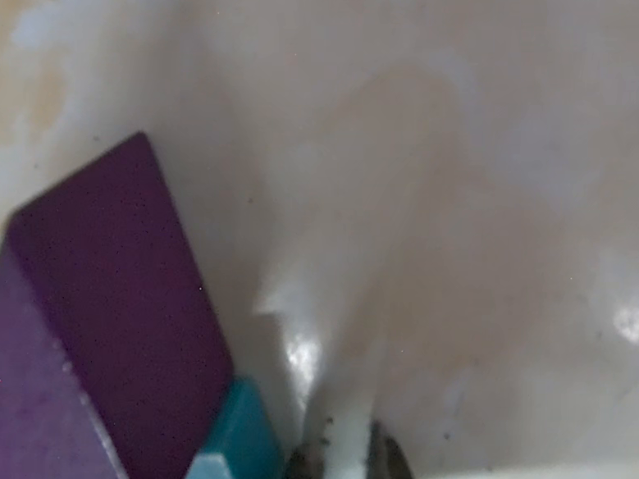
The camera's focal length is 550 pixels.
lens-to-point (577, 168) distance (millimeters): 73
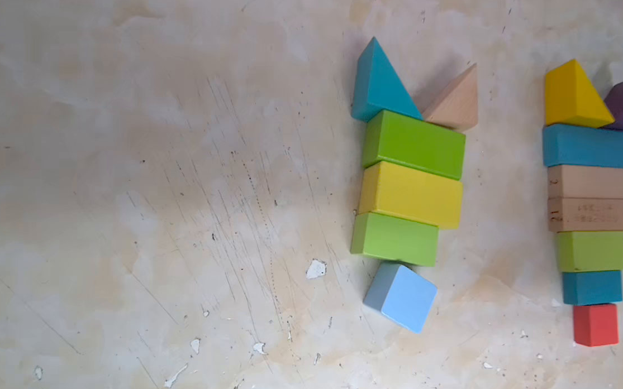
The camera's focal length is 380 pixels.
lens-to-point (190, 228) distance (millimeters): 223
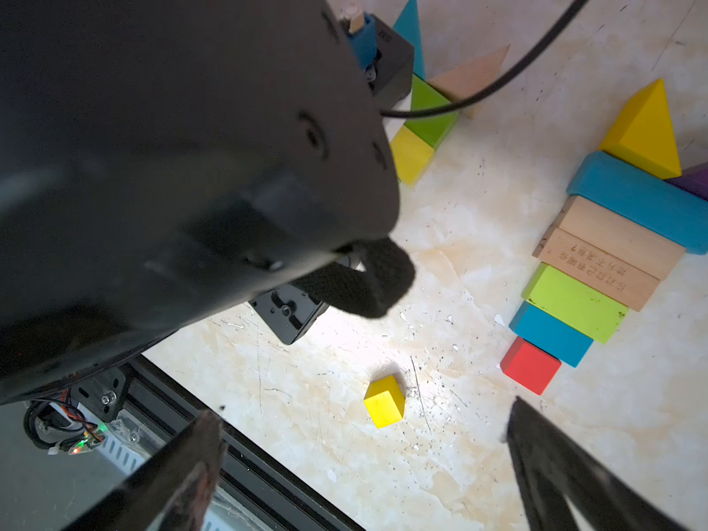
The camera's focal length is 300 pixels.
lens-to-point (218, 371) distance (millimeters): 319
